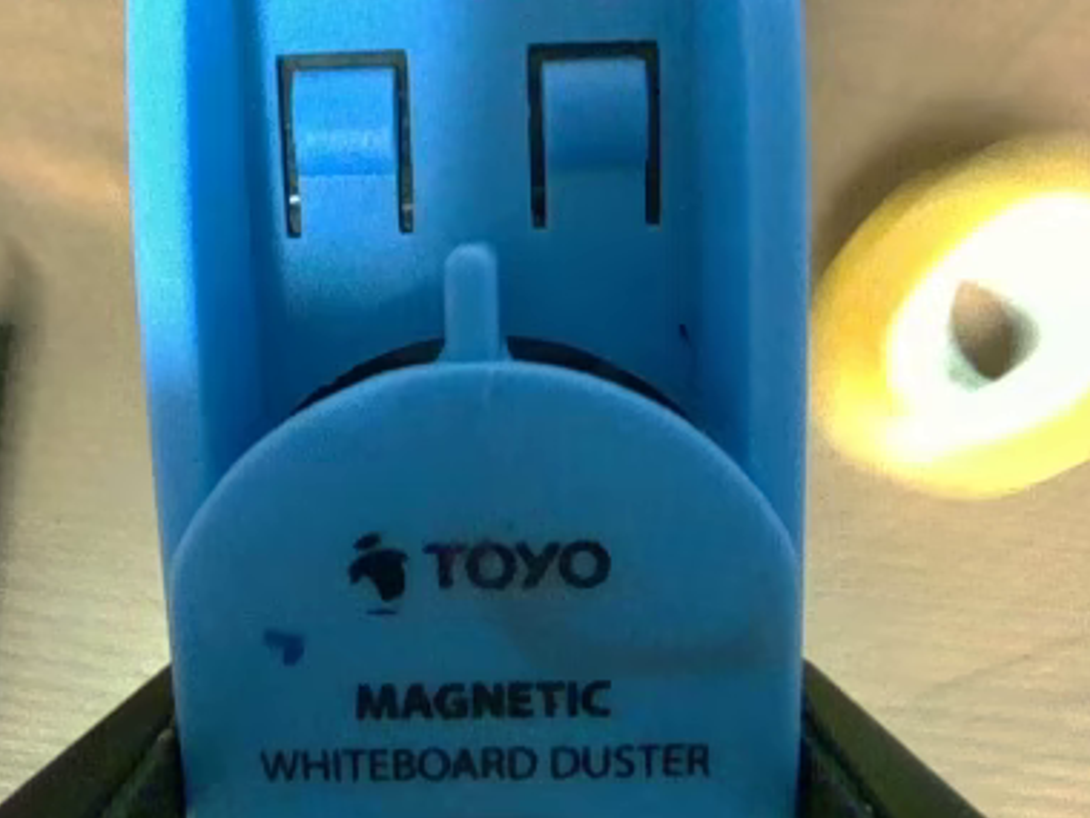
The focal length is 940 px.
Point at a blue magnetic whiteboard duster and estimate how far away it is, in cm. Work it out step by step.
Location: (468, 84)
Edge pixels: (147, 381), (801, 381)
Size in the image = 801 - 147 = 654 px
Physical size ~ 5.3 cm
Distance from the camera = focal length * physical size / size in the image = 940 * 5.3 / 654 = 7.6 cm
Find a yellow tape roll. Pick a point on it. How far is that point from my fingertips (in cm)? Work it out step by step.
Where the fingertips would meet: pixel (470, 712), depth ~ 9.5 cm
Yellow tape roll: pixel (1042, 225), depth ~ 15.8 cm
Forward = object depth - fingertip depth = 15.8 - 9.5 = 6.3 cm
Right of the fingertips ~ 9.7 cm
Down from the fingertips ~ -6.1 cm
Straight-line distance = sqrt(forward**2 + right**2 + down**2) = sqrt(6.3**2 + 9.7**2 + (-6.1)**2) = 13.1 cm
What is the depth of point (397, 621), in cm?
7.2
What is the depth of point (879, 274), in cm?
16.1
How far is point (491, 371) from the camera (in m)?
0.07
